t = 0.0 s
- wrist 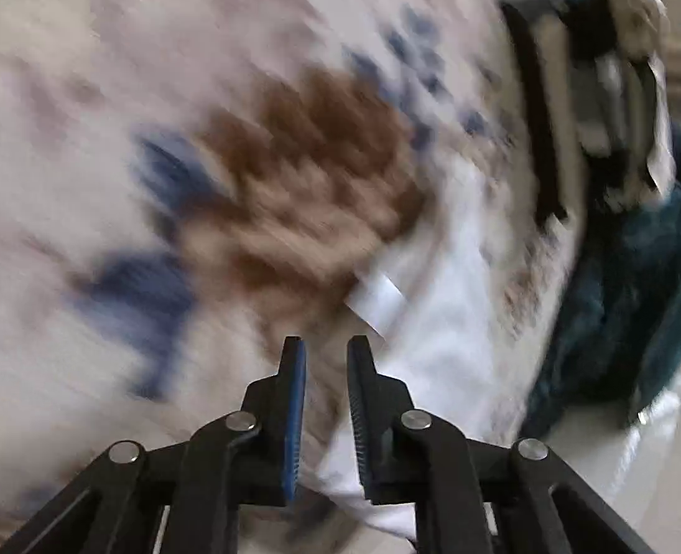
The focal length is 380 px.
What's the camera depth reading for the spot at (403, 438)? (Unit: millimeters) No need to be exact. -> approx. 73 mm
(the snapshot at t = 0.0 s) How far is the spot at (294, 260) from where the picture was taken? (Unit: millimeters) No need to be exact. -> approx. 164 mm
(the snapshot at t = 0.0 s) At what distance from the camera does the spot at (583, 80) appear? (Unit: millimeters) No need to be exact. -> approx. 305 mm
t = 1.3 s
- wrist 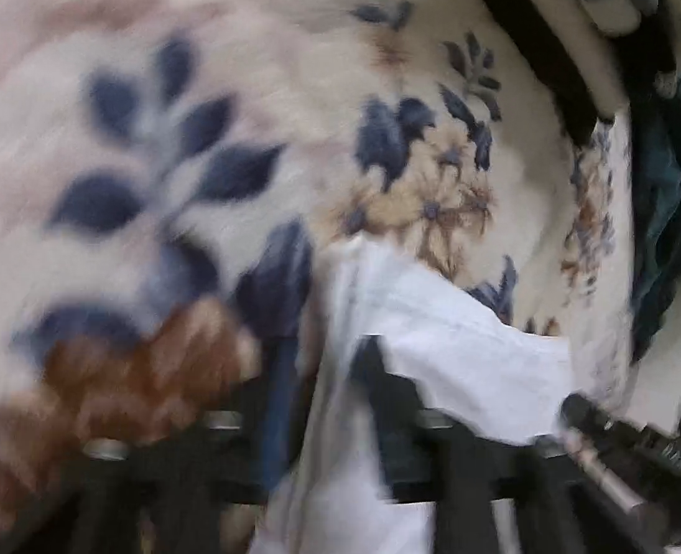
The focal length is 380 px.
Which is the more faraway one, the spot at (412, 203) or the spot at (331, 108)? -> the spot at (412, 203)
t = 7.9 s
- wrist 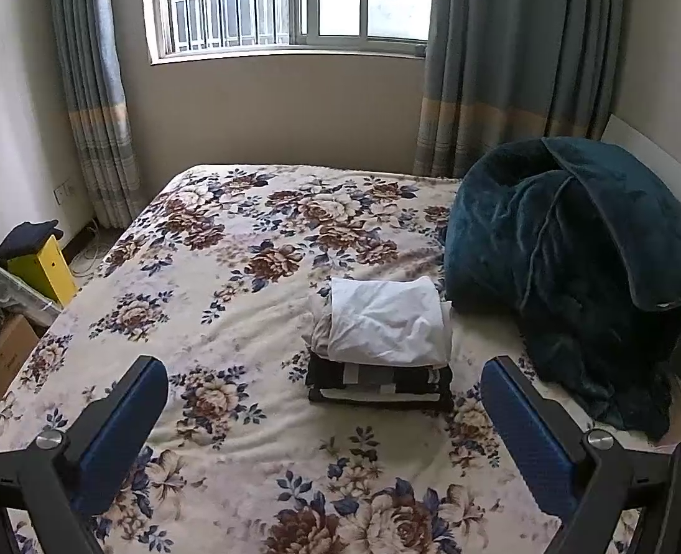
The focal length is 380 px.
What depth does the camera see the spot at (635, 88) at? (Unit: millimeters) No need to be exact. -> approx. 1097 mm
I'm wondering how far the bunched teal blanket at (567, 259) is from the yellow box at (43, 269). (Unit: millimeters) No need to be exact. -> approx. 1917 mm
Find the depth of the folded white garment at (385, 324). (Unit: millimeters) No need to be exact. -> approx. 721 mm
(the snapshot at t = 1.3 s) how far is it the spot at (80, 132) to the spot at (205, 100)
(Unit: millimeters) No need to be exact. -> approx. 36 mm
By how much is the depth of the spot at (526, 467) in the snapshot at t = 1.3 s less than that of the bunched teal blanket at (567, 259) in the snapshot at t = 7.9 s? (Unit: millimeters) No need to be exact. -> 800 mm
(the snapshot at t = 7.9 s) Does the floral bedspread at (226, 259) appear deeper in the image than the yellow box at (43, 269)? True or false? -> false
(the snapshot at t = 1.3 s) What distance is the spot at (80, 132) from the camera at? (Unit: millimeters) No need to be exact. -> approx. 74 mm
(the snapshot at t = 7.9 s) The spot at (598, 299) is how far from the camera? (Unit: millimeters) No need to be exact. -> approx. 819 mm
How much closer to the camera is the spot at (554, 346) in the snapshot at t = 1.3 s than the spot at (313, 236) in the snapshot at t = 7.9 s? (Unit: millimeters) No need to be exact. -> 945 mm
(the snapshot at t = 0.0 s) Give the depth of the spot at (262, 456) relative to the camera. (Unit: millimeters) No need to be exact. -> approx. 70 mm
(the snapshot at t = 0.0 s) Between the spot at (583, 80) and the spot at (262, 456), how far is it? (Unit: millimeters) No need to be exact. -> approx. 436 mm
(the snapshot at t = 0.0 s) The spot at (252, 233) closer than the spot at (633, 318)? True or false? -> true
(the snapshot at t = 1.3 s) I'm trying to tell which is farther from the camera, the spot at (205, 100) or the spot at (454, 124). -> the spot at (454, 124)
